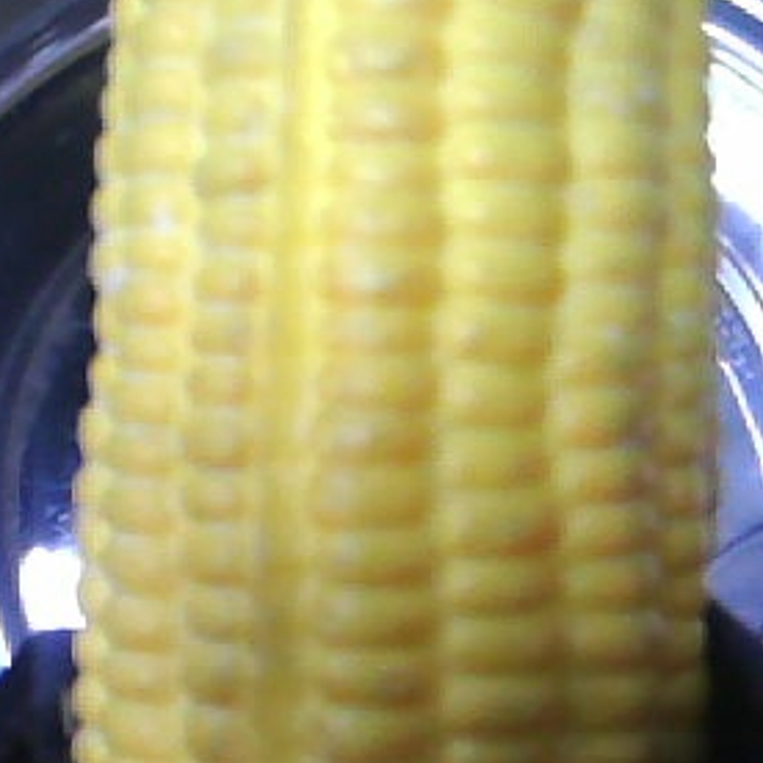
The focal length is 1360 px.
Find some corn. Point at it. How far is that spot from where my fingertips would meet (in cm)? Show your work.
Where the fingertips would meet: at (390, 720), depth ≈ 11.7 cm
Corn: at (399, 427), depth ≈ 8.7 cm
Forward = object depth - fingertip depth = 8.7 - 11.7 = -3.0 cm
Right of the fingertips ≈ 0.0 cm
Down from the fingertips ≈ -2.7 cm
Straight-line distance = √(forward² + right² + down²) = √((-3.0)² + 0.0² + (-2.7)²) = 4.0 cm
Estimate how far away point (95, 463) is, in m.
0.10
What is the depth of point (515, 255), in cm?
8.9
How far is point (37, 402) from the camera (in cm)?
23.2
